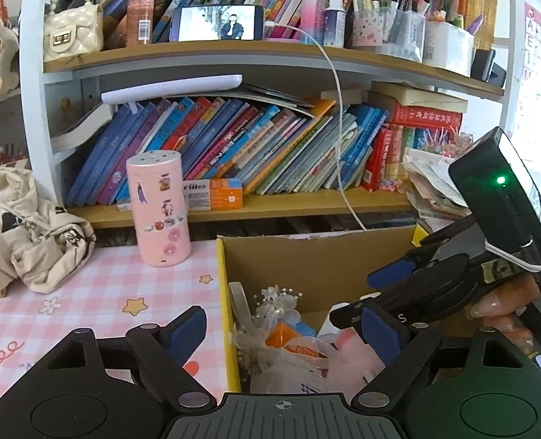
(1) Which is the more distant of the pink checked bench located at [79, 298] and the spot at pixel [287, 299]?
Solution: the pink checked bench located at [79, 298]
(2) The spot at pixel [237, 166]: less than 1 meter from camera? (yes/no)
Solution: yes
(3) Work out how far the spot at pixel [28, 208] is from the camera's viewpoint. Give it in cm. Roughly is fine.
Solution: 39 centimeters
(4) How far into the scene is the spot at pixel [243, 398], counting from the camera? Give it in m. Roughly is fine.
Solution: 0.06 meters
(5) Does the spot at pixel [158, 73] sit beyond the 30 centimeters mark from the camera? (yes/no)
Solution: yes
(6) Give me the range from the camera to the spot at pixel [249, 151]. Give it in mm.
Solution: 573 millimeters
